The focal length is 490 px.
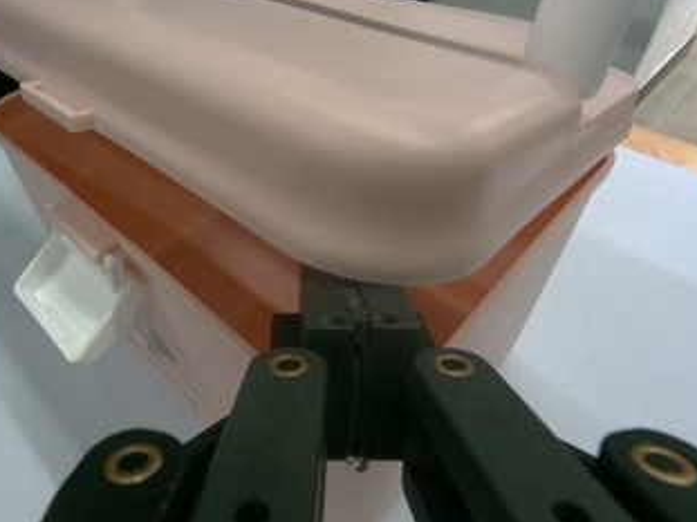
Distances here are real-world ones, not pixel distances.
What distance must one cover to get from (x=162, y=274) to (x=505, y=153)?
8.2 cm

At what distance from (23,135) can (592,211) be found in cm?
34.9

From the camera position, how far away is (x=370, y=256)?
82 mm

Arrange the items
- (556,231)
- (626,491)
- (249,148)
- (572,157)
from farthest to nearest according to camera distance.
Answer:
(556,231) → (572,157) → (249,148) → (626,491)

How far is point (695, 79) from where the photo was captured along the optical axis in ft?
6.323

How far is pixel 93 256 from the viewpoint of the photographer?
0.138 metres

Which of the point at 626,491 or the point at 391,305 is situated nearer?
the point at 626,491

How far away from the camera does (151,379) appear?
0.811 ft

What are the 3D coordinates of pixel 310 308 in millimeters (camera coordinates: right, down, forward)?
(-7, 8, 86)

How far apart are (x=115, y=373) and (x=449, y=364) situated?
0.748ft

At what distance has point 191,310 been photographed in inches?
4.64

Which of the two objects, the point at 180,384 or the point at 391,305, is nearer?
the point at 391,305

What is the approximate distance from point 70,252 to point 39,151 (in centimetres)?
5.7

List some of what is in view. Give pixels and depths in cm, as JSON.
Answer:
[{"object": "white latch", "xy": [72, 290], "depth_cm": 15.4}]

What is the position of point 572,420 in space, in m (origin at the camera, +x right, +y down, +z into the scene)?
(0.107, 0.076, 0.245)

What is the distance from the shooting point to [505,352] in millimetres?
252

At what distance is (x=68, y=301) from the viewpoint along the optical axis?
6.05 inches

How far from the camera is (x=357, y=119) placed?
7.7cm
